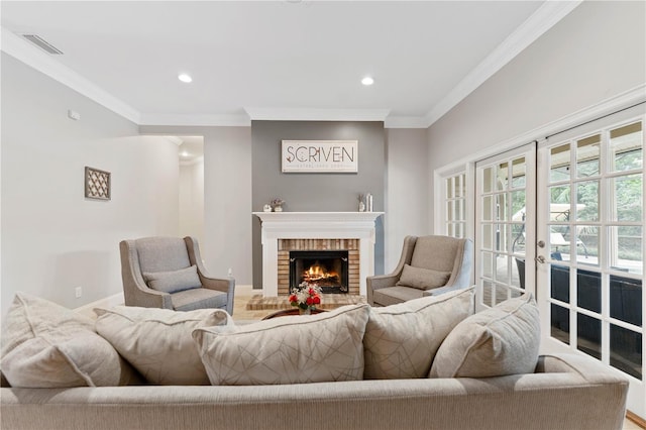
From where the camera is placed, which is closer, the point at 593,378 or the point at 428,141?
the point at 593,378

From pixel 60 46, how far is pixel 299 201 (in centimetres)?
294

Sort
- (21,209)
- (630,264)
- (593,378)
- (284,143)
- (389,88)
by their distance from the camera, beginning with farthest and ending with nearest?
(284,143)
(389,88)
(21,209)
(630,264)
(593,378)

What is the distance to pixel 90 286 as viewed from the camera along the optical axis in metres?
3.60

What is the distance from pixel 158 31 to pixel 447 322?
298cm

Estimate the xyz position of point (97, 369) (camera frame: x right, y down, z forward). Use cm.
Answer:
(-62, 43, 84)

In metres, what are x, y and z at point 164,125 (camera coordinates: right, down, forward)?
(-2.37, -1.33, 4.52)

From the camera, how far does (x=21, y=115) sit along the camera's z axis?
109 inches

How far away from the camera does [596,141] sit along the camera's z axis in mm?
2020

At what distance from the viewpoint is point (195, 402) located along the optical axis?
779 millimetres

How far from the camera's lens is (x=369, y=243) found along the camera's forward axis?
434cm

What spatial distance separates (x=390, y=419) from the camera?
2.62 ft

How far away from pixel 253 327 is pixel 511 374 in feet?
2.53

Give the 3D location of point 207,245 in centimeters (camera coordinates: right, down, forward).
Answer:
(-176, 47, 462)

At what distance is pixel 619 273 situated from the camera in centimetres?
184

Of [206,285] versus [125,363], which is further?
[206,285]

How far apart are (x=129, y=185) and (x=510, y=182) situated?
4.78m

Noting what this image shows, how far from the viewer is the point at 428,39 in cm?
265

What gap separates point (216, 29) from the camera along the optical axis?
249 centimetres

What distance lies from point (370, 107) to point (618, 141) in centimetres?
279

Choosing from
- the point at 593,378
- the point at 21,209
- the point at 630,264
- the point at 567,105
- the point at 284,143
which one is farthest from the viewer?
the point at 284,143

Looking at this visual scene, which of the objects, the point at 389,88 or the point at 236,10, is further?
the point at 389,88

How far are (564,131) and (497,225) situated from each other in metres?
1.13
